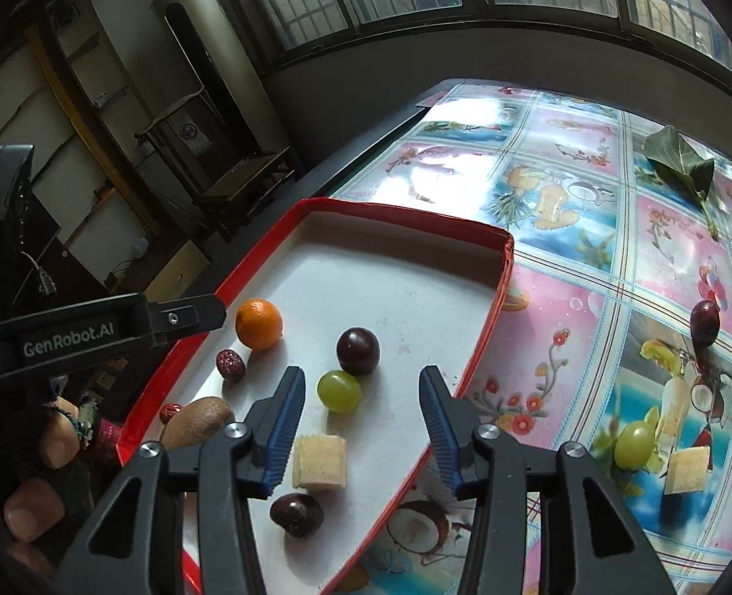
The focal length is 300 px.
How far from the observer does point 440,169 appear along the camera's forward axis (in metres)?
0.295

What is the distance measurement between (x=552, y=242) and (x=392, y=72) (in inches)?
51.70

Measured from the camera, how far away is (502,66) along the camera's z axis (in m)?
0.799

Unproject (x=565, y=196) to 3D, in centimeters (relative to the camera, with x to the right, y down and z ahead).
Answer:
(18.3, -9.2, 22.0)

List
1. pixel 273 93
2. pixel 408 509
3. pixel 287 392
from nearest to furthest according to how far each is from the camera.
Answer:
pixel 287 392 → pixel 408 509 → pixel 273 93

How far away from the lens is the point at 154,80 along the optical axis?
3.388 ft

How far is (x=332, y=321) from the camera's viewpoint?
0.213 metres

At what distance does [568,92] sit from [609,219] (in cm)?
36.7

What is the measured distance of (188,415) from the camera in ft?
0.502

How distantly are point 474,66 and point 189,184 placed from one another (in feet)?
4.668

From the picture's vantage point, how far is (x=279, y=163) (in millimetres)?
1257

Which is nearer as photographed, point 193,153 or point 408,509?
point 408,509

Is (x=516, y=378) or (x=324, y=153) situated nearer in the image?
(x=516, y=378)

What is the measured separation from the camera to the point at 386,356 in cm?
18.3

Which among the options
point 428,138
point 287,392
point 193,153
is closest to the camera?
point 287,392

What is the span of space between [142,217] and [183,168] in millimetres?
531

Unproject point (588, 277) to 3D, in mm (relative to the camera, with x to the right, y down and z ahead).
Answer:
(157, -14, 169)

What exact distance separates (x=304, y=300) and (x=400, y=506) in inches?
6.48

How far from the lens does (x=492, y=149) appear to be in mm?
293

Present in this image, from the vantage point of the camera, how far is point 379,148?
1.209 feet

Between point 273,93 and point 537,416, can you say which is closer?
point 537,416

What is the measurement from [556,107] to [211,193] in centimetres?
142.8

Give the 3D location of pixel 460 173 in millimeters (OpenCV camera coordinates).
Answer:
(98, -127, 281)
